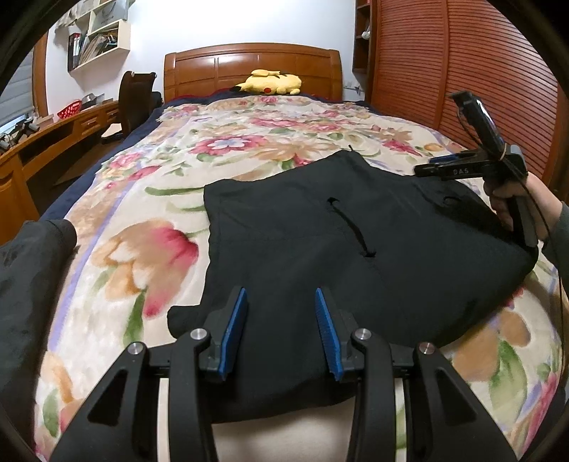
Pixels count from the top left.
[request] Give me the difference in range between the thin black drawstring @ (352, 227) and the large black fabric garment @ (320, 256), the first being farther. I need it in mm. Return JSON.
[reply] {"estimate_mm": 39}
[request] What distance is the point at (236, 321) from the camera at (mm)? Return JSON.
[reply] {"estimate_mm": 92}
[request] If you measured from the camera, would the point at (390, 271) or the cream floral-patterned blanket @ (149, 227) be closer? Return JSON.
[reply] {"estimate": "point at (390, 271)"}
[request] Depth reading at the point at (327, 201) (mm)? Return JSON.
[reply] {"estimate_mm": 242}
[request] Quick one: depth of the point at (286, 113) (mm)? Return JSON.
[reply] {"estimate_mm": 982}
